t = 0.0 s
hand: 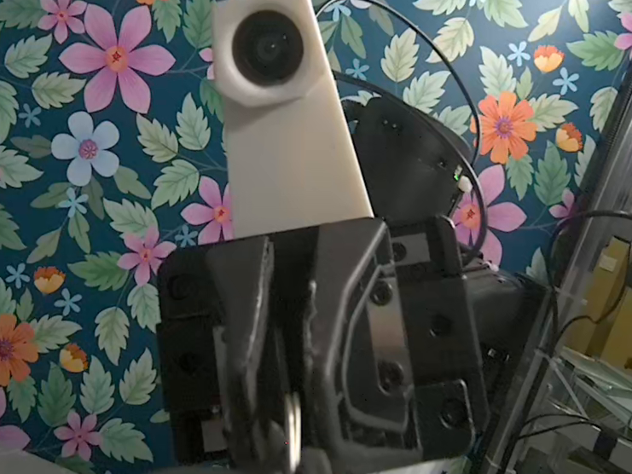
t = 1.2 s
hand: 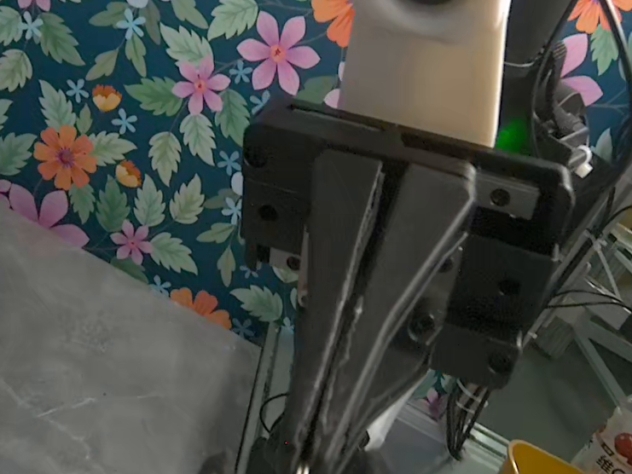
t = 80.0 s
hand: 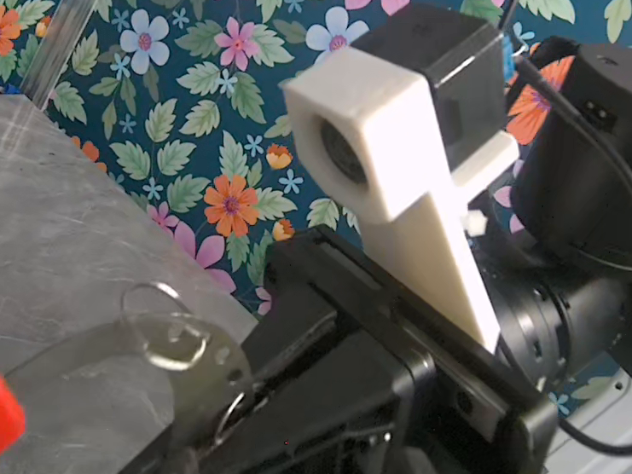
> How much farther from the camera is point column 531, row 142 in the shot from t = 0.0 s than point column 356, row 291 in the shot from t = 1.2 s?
60.1 cm
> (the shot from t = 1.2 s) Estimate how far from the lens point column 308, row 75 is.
about 70.5 cm
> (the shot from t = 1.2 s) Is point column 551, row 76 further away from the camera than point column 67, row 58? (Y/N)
N
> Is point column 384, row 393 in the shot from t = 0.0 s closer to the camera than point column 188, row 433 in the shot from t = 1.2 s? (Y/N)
Y
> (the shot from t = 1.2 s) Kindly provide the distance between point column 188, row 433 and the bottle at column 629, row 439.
about 62.6 cm
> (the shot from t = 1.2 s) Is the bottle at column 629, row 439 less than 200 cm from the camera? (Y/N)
Y
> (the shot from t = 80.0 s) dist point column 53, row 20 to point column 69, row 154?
about 21.0 cm
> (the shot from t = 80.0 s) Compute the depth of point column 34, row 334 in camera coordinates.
about 54.0 cm
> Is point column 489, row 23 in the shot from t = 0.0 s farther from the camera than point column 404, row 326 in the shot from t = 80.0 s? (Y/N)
Y
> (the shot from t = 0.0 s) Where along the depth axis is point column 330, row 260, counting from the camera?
about 16.2 cm
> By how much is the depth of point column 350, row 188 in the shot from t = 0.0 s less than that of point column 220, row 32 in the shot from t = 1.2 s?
49.8 cm
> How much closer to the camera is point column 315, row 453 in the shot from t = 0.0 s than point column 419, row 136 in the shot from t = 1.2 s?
8.5 cm
